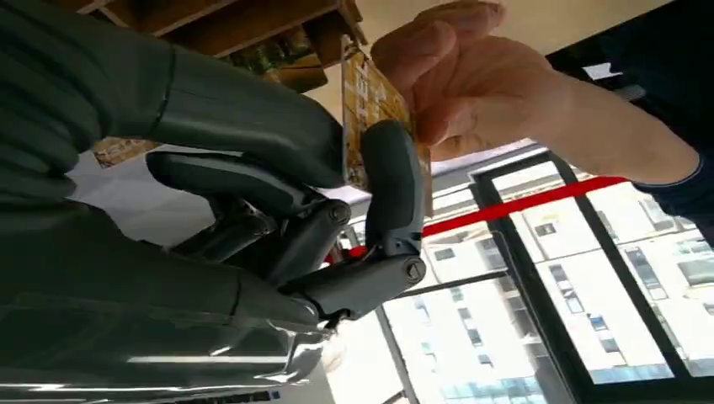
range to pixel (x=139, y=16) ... 8.1 in
